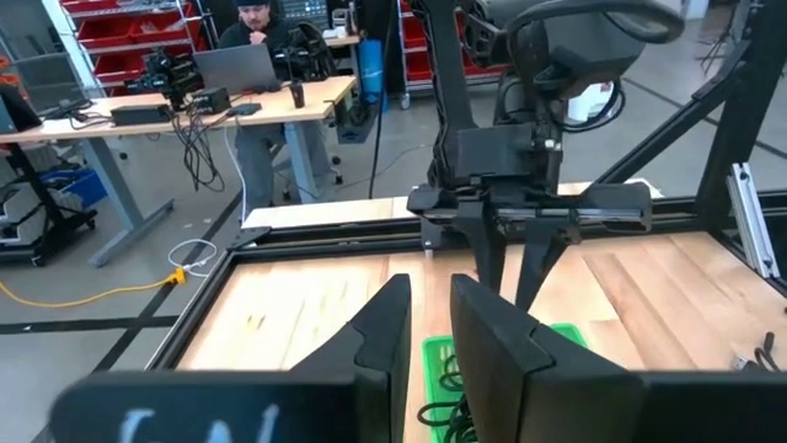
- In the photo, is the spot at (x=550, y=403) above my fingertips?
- no
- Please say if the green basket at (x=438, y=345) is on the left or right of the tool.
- right
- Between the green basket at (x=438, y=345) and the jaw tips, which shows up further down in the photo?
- the green basket at (x=438, y=345)
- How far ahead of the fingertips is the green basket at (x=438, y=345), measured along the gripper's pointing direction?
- 232mm
